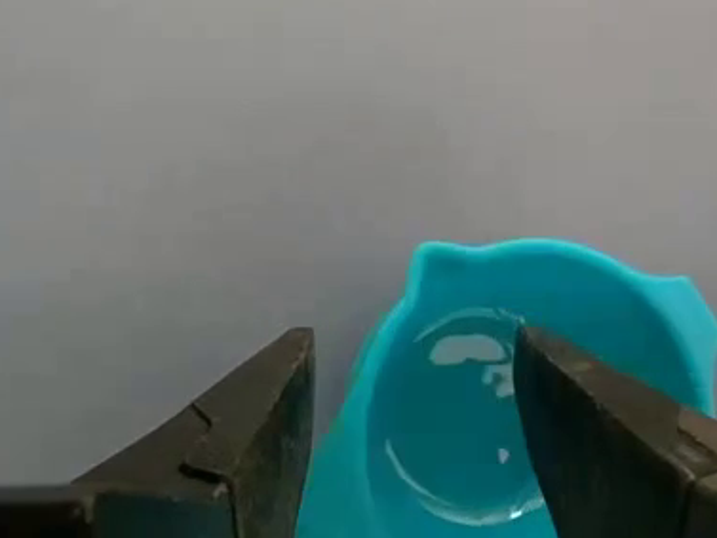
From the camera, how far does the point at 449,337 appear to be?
0.142m

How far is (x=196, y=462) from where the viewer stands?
64mm

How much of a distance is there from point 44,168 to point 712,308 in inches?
7.00

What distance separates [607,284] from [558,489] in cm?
3.4

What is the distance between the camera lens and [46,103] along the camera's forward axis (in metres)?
0.151

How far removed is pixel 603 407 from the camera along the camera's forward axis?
74 millimetres

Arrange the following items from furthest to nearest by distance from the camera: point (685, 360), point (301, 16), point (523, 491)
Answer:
point (301, 16)
point (523, 491)
point (685, 360)

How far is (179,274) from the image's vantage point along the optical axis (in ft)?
0.501

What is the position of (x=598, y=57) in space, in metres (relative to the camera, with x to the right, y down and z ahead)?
(0.066, -0.059, 0.169)

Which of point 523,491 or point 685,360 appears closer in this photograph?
point 685,360

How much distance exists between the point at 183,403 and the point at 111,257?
0.039 metres

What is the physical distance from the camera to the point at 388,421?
0.141m

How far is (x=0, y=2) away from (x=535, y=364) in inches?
5.94

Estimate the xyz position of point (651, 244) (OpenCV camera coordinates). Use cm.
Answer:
(8.0, -0.7, 16.8)

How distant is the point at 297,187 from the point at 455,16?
0.208 ft

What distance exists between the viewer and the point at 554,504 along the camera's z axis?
9.1cm

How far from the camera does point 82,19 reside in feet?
0.504

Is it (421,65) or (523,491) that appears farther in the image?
(421,65)

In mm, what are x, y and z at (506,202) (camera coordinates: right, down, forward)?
(39, -18, 164)

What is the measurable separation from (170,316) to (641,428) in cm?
11.4

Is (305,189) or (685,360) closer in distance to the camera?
(685,360)

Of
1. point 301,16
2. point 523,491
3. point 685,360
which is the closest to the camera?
point 685,360

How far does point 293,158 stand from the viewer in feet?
0.518
